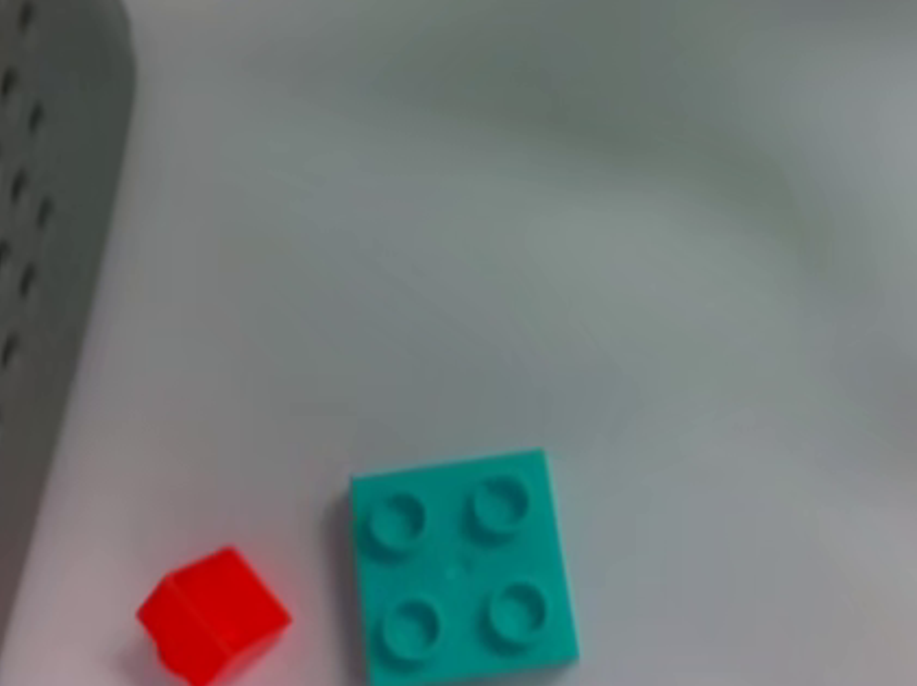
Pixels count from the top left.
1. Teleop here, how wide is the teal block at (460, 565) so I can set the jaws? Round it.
around 3 cm
